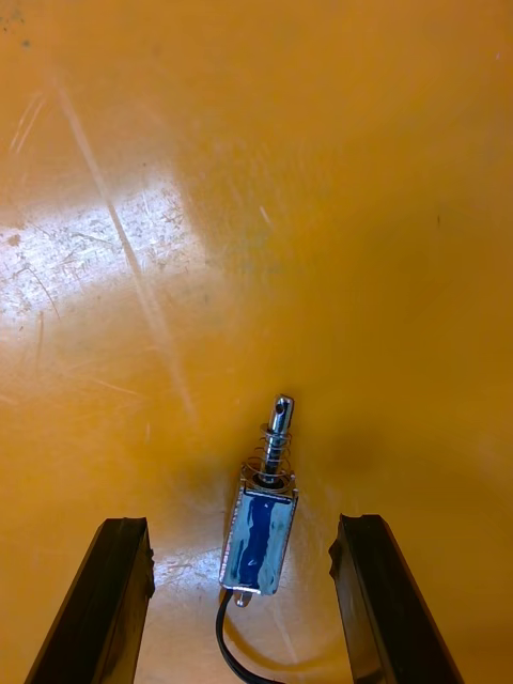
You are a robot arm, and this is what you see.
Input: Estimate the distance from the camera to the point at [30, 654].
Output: 0.135m
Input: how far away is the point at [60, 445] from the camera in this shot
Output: 0.120m
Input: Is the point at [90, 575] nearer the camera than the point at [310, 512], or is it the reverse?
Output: the point at [90, 575]
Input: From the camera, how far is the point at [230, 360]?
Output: 0.114m
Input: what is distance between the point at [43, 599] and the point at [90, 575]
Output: 0.068m
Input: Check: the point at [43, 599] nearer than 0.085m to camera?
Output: no
